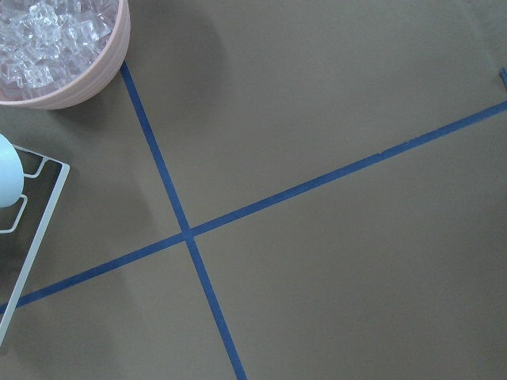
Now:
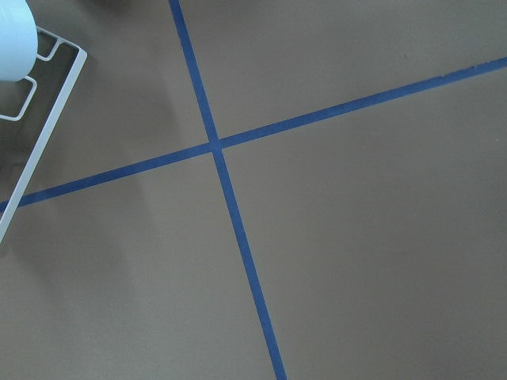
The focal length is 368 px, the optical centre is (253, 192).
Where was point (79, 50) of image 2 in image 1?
[62, 165]
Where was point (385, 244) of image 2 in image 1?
[349, 308]
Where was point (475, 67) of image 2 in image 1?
[408, 142]
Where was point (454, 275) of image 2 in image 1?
[416, 331]
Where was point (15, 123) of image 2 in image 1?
[9, 234]
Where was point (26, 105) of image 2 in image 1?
[19, 217]
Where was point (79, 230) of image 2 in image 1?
[72, 324]
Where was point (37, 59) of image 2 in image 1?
[26, 178]
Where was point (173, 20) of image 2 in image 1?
[141, 130]
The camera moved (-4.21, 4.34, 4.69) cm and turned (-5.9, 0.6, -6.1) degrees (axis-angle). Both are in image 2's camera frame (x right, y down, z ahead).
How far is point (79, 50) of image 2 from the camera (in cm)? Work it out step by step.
In image 1: (62, 165)
Lens distortion: small
Corrected for the turn = (62, 165) rotated by (5.9, -0.6, 6.1) degrees = (60, 105)
Disparity in y = 105 - 50 = 55 px
Pixels from centre = 105 - 192 = -87 px
Depth = (focal length * move down - pixels from centre * move ahead) / disparity = (368 * 4.34 - (-87) * 4.69) / 55 = (1597.12 - (-408.03)) / 55 = 2005.15 / 55 = 36.5 cm
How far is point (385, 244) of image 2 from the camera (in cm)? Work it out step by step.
In image 1: (349, 308)
Lens distortion: small
Corrected for the turn = (349, 308) rotated by (5.9, -0.6, 6.1) degrees = (332, 276)
Disparity in x = 332 - 385 = -53 px
Pixels from centre = 332 - 253 = 79 px
Depth = (focal length * move right - pixels from centre * move ahead) / disparity = (368 * (-4.21) - 79 * 4.69) / (-53) = (-1549.28 - 370.51) / (-53) = -1919.79 / (-53) = 36.2 cm
